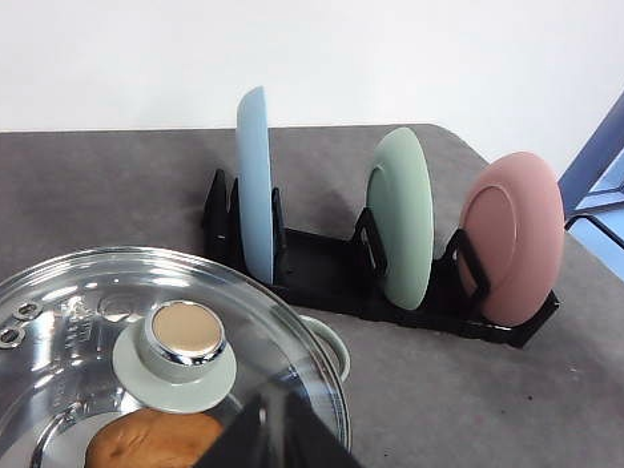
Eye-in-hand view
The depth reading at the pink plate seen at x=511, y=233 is 65.4 centimeters.
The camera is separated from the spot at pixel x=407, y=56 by 102.7 centimeters.
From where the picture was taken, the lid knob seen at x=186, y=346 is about 31.9 centimeters away.
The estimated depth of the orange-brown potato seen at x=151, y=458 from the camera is 36.8 centimeters.
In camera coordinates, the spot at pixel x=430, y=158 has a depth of 107.8 centimeters.
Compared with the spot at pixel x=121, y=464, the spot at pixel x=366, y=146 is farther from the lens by 66.7 centimeters.
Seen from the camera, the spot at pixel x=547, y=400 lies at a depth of 69.0 centimeters.
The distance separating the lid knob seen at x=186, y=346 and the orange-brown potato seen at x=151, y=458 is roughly 10.0 centimeters.
